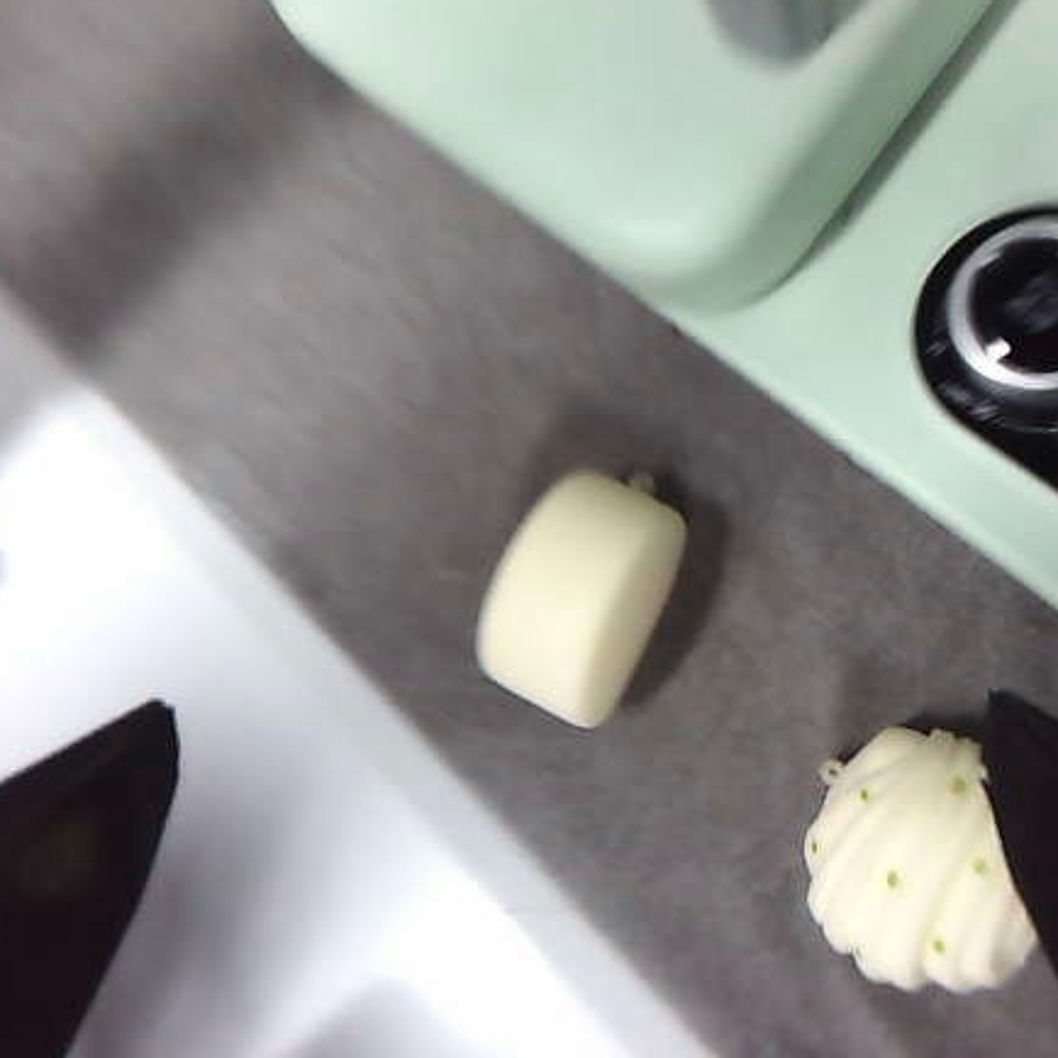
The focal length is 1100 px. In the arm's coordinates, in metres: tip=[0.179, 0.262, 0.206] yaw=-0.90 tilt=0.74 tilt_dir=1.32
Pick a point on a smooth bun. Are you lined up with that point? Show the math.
Smooth bun: at (581, 591)
Where the gripper would land if lowered straight down: (916, 717)
Offset right in the image ≈ -0.075 m
Offset up in the image ≈ 0.030 m
Image right, in the arm's axes = (cos(yaw), sin(yaw)) = (cos(-0.90), sin(-0.90)) = (0.622, -0.783)
Image up, in the arm's axes = (-sin(yaw), cos(yaw)) = (0.783, 0.622)
Move = offset right × image right + offset up × image up = -0.075 × (0.622, -0.783) + 0.030 × (0.783, 0.622) = (-0.023, 0.077) m
New position = tip + move = (0.179, 0.262) + (-0.023, 0.077) = (0.156, 0.339) m
Distance to move = √((-0.023)² + 0.077²) = 0.080 m
Lined up (within 0.02 m)? 0.080 ≥ 0.02, so no
